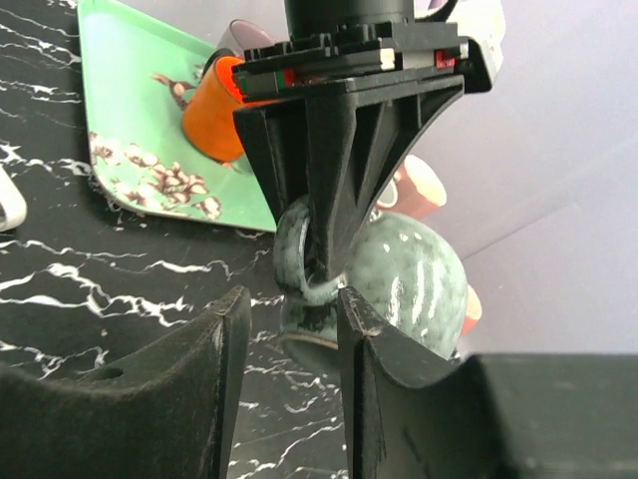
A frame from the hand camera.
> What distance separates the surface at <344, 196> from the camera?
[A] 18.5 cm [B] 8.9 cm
A
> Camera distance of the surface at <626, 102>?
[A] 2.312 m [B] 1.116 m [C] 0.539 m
C
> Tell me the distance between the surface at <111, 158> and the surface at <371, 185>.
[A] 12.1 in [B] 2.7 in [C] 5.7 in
A
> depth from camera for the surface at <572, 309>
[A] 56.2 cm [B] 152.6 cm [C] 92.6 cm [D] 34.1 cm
A
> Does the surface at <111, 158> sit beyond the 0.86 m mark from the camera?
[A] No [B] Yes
A
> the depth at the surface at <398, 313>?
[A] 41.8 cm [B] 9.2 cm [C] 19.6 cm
C
